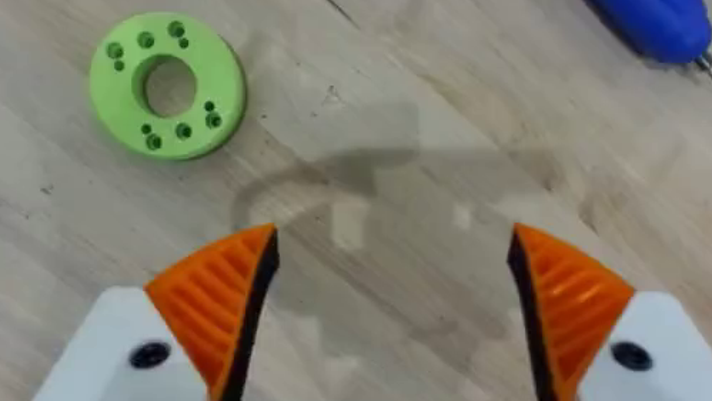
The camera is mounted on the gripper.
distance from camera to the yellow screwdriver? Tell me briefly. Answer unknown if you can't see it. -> unknown
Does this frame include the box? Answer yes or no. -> No.
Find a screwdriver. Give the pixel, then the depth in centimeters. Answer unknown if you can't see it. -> (x=635, y=3), 32.1 centimetres
